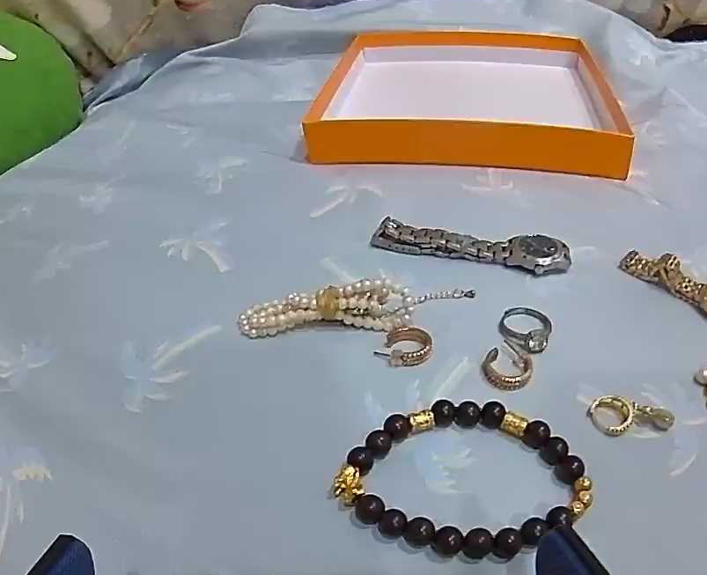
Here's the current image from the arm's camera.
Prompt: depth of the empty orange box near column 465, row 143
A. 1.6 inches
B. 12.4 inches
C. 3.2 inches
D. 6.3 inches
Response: B

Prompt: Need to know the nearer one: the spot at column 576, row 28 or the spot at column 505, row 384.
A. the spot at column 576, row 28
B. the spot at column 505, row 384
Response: B

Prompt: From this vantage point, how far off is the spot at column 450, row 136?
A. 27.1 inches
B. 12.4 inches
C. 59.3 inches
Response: B

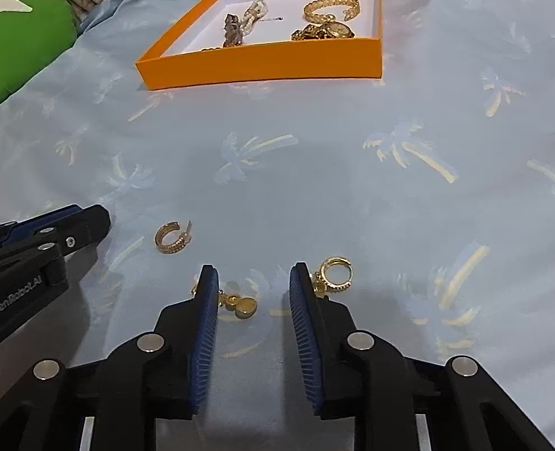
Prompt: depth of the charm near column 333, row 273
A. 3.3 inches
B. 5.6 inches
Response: B

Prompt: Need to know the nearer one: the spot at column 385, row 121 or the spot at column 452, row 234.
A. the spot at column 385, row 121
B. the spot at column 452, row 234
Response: B

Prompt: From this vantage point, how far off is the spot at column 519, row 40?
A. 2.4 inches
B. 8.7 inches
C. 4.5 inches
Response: B

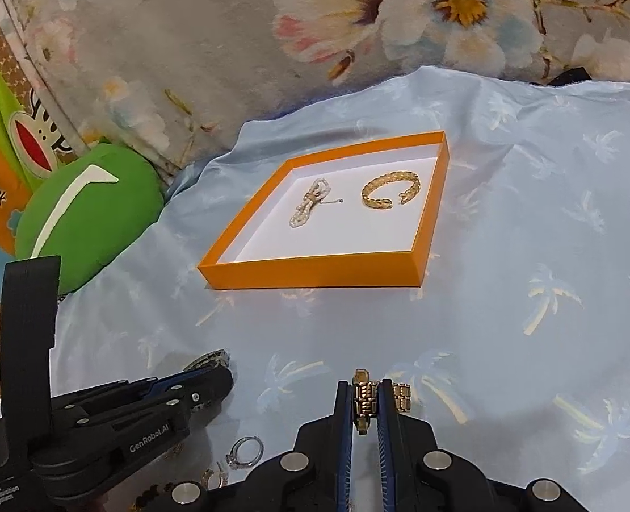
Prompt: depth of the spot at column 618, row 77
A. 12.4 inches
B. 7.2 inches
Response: A

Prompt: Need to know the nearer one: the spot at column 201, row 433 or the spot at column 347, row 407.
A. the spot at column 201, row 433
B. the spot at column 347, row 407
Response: B

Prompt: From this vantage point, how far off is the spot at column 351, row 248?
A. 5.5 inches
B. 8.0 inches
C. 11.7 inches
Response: C

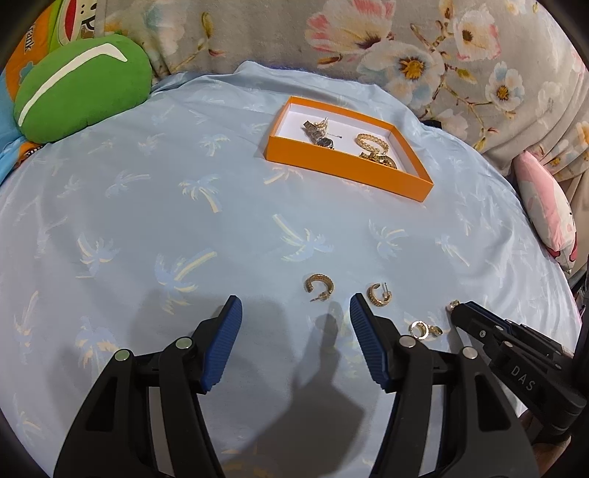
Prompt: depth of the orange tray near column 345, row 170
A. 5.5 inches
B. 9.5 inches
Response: B

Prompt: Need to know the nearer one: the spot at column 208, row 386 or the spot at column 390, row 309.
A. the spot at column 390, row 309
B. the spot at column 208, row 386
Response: B

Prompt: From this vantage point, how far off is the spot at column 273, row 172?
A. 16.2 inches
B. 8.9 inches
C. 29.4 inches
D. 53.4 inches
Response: B

